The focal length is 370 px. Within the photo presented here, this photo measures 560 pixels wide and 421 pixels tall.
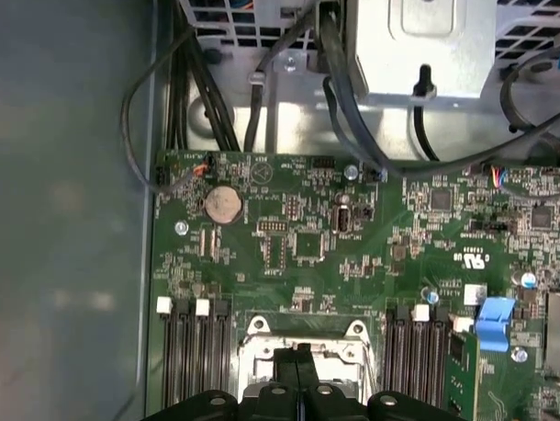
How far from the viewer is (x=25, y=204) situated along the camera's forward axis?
103 mm

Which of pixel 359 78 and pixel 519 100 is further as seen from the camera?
pixel 519 100

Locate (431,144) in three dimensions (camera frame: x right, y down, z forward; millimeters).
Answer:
(91, -40, 221)

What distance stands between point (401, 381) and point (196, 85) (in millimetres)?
210

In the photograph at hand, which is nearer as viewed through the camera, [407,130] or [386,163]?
[386,163]

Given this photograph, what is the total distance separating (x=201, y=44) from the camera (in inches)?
8.31

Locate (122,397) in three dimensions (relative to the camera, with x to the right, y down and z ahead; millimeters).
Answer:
(-79, 94, 178)

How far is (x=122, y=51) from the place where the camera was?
162 millimetres

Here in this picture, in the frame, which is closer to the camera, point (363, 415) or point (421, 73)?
point (363, 415)

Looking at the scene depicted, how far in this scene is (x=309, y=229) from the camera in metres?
0.207

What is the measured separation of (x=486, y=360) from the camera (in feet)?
0.679

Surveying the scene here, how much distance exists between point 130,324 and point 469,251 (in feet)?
0.622

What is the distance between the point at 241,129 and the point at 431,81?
0.402ft

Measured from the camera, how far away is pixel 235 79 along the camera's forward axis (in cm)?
22.4

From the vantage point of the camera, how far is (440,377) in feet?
0.659

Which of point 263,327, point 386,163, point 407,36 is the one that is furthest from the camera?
point 263,327

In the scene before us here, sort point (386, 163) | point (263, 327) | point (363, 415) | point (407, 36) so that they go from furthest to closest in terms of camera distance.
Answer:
point (263, 327), point (386, 163), point (407, 36), point (363, 415)

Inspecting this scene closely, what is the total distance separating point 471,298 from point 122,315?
0.188 m

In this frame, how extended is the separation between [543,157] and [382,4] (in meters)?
0.156

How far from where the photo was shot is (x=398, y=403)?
10.4 centimetres

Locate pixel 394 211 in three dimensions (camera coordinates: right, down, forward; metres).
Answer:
(0.065, 0.001, 0.207)

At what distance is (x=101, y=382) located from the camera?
15.6 cm

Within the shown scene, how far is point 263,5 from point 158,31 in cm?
6.7
